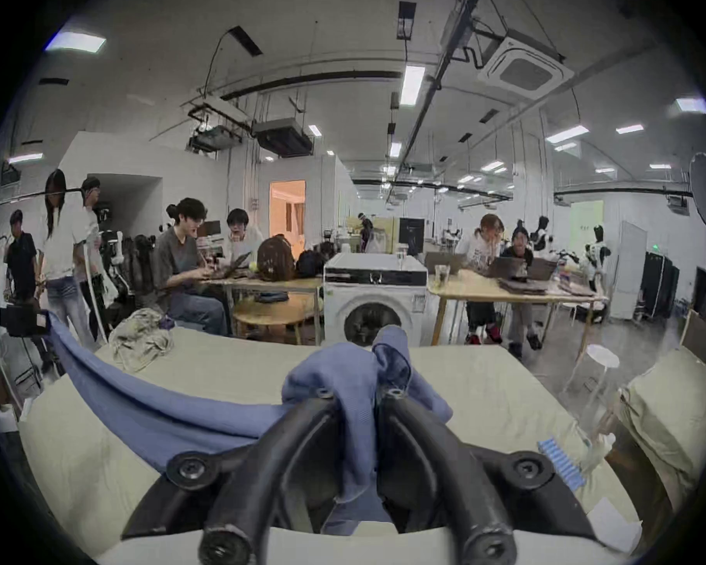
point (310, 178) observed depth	563 cm.
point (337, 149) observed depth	700 cm.
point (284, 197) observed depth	588 cm.
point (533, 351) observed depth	169 cm.
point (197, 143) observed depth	384 cm.
